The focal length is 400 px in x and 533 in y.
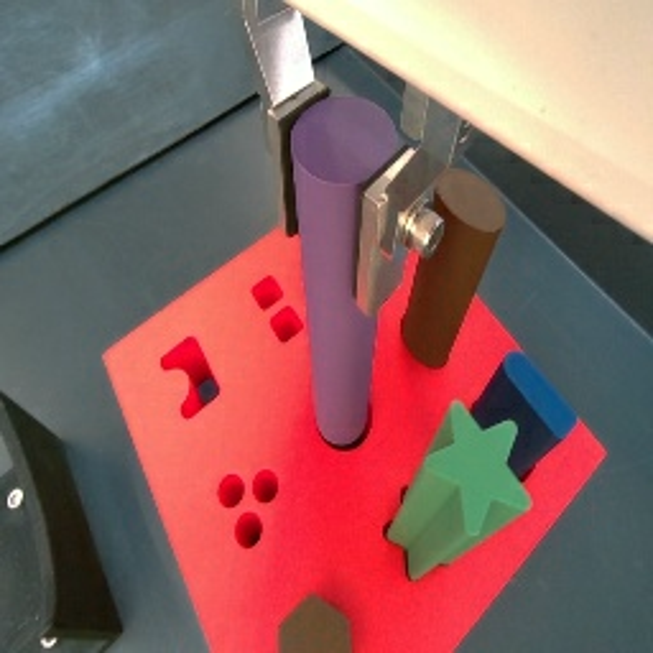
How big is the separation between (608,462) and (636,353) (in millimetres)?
82

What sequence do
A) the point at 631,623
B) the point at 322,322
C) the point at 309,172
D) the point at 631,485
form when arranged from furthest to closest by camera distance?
the point at 631,485
the point at 631,623
the point at 322,322
the point at 309,172

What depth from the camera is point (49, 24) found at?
36.5cm

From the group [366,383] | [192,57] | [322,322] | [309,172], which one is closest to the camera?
[309,172]

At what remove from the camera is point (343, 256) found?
0.132 m

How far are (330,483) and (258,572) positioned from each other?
5.3 centimetres

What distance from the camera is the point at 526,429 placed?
0.204 metres

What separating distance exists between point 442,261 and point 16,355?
336 millimetres

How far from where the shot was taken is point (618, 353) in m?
0.317

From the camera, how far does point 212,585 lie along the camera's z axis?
210mm

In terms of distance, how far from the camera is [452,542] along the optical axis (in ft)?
0.456

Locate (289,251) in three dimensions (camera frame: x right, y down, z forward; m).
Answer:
(-0.022, -0.042, 0.299)

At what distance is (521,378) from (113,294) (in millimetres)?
320

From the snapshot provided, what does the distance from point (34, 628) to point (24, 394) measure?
0.133 meters

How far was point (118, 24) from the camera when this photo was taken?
1.266ft

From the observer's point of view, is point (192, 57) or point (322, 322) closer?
point (322, 322)

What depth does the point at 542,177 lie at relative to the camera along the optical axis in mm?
350

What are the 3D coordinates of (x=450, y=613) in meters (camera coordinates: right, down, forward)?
(0.068, 0.111, 0.204)

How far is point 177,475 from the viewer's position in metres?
0.234

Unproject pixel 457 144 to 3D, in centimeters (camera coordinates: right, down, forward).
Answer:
(3.3, -3.3, 9.5)

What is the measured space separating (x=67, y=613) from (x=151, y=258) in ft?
0.740

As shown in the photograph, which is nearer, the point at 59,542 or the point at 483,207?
the point at 483,207

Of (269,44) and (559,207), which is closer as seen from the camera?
(269,44)
